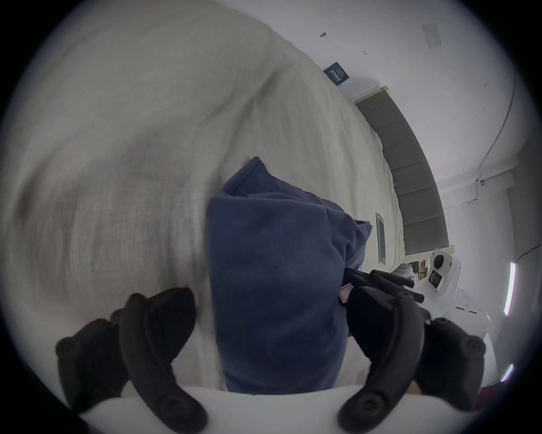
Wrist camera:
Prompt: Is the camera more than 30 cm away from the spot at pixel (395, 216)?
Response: yes

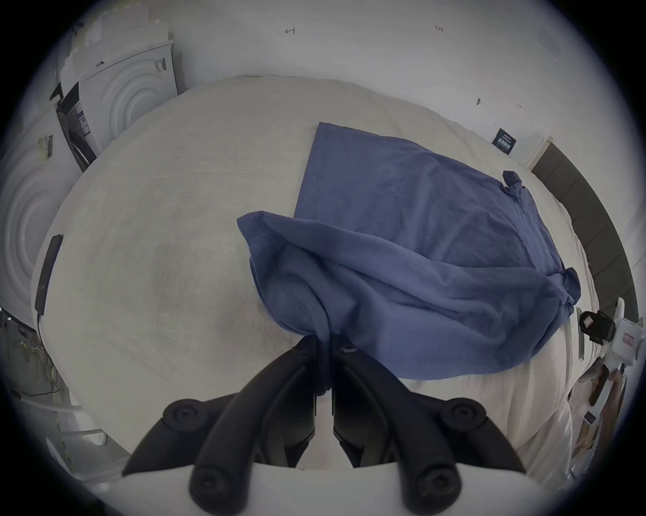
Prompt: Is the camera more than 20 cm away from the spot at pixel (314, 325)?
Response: no

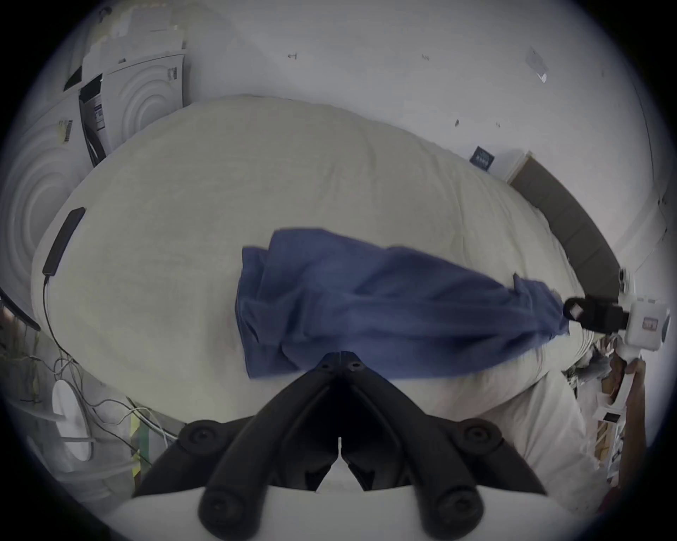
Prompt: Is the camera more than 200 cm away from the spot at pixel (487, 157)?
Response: no

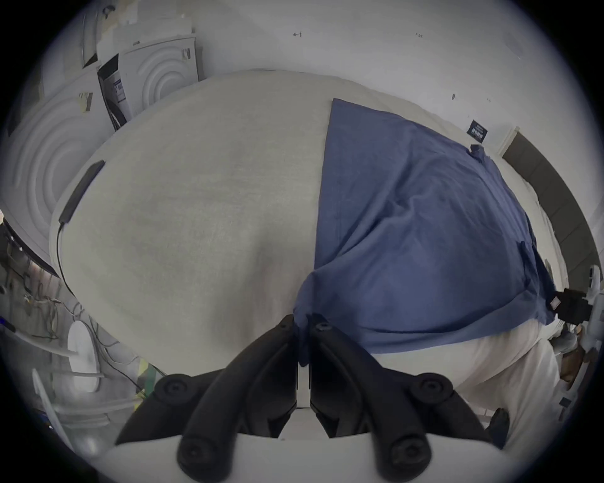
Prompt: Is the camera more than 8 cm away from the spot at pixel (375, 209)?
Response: yes

